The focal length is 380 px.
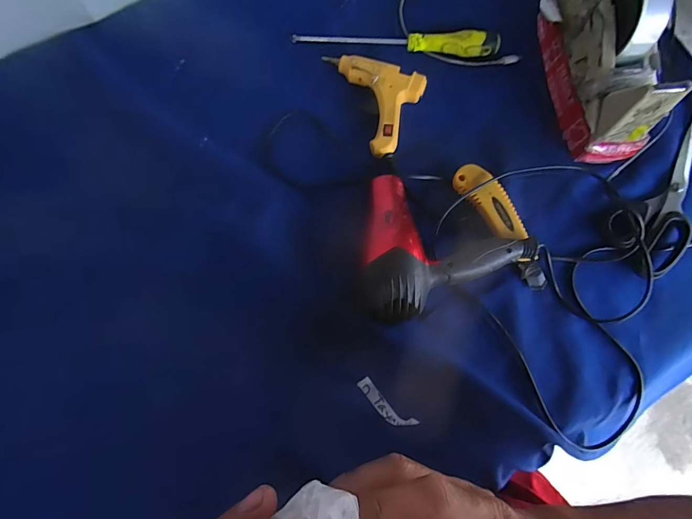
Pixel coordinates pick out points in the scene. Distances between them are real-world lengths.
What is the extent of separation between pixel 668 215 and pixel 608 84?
6.14 inches

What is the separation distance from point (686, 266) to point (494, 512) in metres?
0.389

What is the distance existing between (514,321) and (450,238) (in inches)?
4.26

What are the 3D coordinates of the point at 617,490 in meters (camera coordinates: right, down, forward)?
(0.834, 0.709, 1.168)

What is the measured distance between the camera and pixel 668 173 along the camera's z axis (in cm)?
43.2

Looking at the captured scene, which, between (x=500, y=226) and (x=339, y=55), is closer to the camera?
(x=500, y=226)

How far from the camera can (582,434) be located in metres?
0.383

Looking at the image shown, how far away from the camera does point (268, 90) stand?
0.451m

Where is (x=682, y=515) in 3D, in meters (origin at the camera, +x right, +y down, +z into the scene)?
(0.216, 0.164, 0.244)

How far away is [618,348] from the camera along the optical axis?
0.389 m

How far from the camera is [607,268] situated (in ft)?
1.334

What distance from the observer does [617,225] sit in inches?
16.02

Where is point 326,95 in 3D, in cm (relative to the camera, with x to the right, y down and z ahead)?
(-2.3, -19.3, 44.7)

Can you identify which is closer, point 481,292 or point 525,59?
point 481,292

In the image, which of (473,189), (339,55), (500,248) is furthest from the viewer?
(339,55)

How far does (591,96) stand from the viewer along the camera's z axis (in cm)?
40.9

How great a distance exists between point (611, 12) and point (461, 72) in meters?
0.152

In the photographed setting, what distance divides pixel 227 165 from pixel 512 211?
1.032 ft

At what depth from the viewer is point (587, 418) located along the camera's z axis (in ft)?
1.243

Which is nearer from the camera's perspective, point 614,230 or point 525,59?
point 614,230

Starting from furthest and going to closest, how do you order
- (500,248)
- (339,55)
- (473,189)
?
1. (339,55)
2. (473,189)
3. (500,248)

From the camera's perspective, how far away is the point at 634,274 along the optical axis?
39.8cm

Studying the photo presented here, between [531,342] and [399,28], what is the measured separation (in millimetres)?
405
